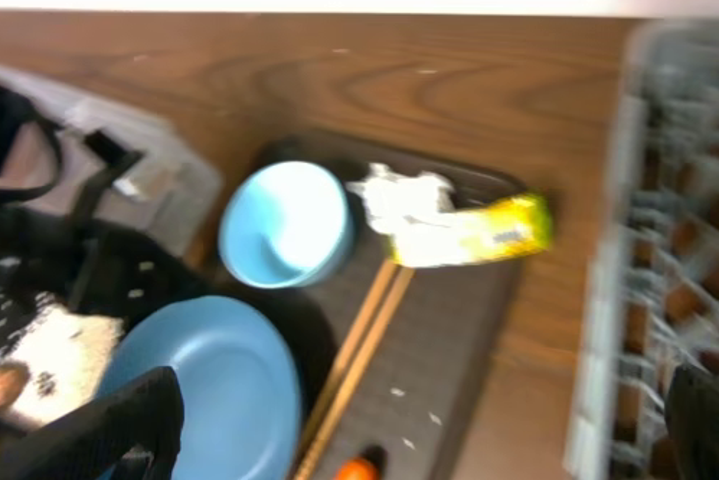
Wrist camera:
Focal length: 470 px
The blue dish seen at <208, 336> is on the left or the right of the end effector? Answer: Left, judging by the image.
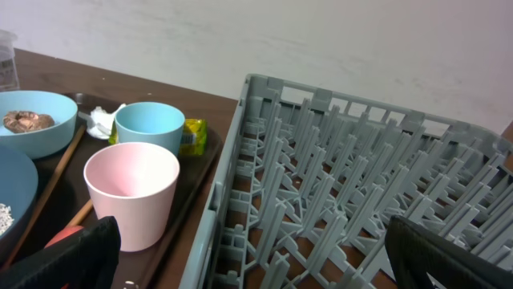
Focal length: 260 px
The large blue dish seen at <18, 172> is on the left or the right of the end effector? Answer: Left, judging by the image.
